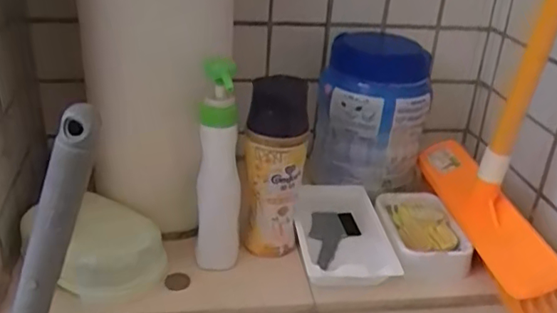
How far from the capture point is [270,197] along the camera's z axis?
59.2 centimetres

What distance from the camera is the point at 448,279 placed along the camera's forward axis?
0.594m

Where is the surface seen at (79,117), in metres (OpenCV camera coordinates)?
(-0.146, -0.029, 0.417)

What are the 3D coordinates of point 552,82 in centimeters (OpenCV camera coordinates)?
(31.7, -8.6, 65.6)

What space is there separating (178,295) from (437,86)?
1.608 ft

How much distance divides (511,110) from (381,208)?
182mm

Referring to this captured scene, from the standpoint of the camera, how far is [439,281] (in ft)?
1.935

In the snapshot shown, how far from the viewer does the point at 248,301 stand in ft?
1.828

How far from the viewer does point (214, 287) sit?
587mm

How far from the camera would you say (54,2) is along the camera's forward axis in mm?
631

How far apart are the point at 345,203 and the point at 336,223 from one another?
27mm

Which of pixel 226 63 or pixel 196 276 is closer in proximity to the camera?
pixel 226 63

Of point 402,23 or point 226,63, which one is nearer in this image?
point 226,63

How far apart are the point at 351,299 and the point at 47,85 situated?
1.473 ft

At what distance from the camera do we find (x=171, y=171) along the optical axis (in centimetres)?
64.9

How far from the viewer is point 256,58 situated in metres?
0.805

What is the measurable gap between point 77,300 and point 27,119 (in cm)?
26.5

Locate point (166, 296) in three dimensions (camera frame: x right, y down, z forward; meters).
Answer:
(-0.112, 0.140, 0.565)

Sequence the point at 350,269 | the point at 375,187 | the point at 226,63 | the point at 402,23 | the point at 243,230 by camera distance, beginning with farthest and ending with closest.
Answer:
the point at 402,23 > the point at 375,187 > the point at 243,230 > the point at 350,269 > the point at 226,63

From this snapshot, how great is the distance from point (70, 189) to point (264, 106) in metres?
0.203

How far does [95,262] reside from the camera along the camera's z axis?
1.761 ft

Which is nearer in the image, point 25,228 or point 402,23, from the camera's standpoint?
point 25,228

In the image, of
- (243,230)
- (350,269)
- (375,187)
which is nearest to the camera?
(350,269)
